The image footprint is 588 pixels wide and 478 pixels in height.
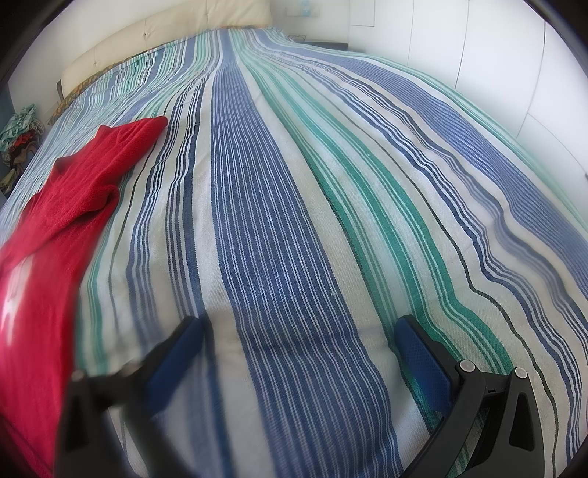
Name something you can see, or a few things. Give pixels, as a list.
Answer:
- cream headboard [165, 33]
- sweater [55, 220]

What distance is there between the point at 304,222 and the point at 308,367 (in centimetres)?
7.1

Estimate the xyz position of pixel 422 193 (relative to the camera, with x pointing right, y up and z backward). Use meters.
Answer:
(0.078, 0.037, -0.123)

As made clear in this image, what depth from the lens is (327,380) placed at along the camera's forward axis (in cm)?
8.1

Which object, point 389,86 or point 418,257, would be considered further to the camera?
point 389,86

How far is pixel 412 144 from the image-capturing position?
14.8 cm

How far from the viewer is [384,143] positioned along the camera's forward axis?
0.151 meters

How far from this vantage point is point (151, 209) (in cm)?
13.7

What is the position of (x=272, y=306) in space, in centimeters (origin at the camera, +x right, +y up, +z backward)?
(-1.1, -2.3, -9.7)

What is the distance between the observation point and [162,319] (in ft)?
0.309

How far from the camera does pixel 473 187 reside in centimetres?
12.0

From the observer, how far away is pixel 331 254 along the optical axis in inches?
4.20

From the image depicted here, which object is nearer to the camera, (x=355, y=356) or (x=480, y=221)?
(x=355, y=356)

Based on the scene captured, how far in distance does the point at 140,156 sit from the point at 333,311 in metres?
0.241

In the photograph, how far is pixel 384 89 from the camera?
0.653ft

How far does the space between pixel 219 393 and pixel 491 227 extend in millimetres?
173

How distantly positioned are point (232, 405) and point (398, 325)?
7.8cm

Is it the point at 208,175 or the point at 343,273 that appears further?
the point at 208,175
